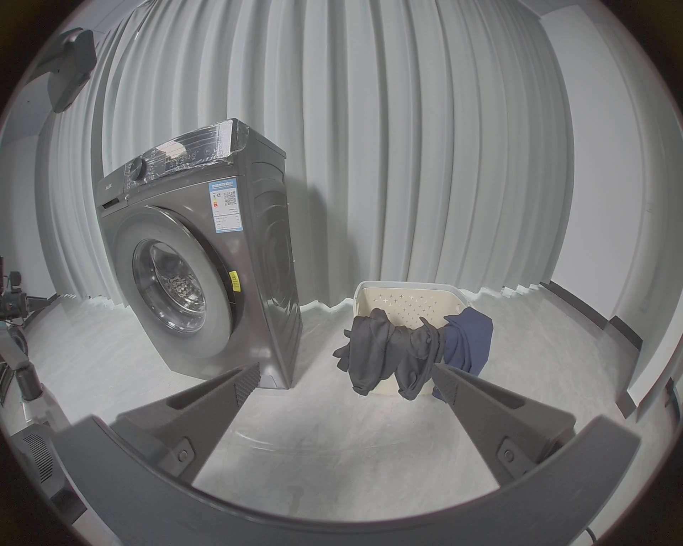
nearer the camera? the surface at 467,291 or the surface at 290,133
surface at 290,133
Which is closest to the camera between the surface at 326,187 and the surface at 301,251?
surface at 326,187
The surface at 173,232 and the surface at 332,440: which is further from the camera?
surface at 332,440
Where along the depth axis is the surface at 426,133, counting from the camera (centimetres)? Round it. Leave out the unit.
78
